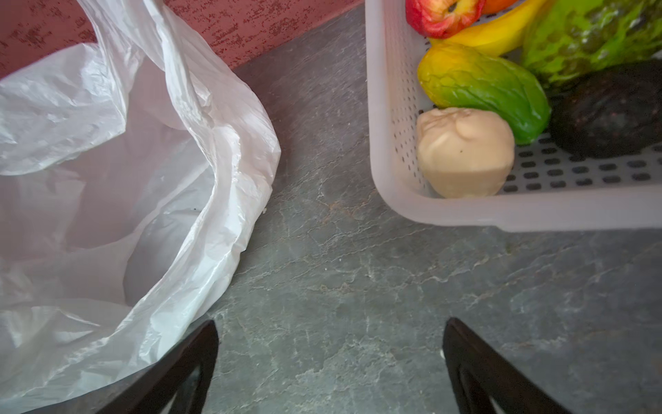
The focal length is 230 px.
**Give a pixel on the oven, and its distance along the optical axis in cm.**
not in this picture

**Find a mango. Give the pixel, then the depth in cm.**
(483, 86), 19.4 centimeters

